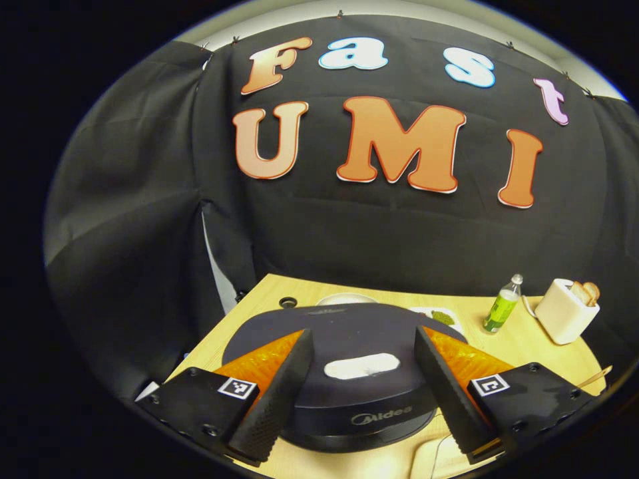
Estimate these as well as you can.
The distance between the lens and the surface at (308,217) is 74 cm.
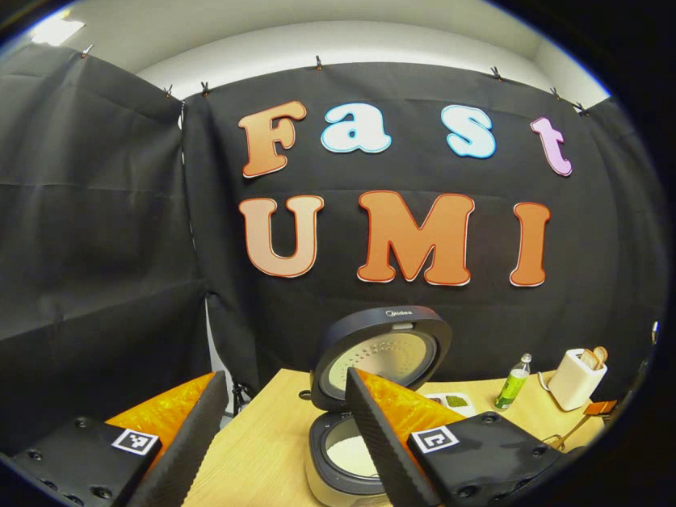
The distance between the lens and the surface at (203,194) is 94 cm.
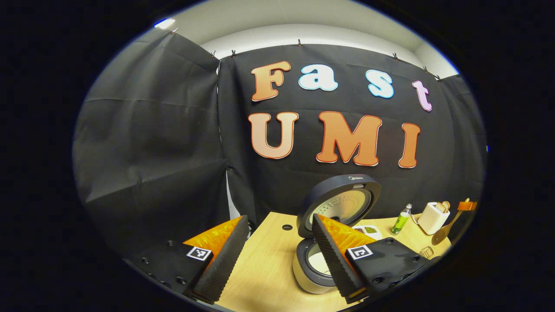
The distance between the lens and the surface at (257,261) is 40 cm.
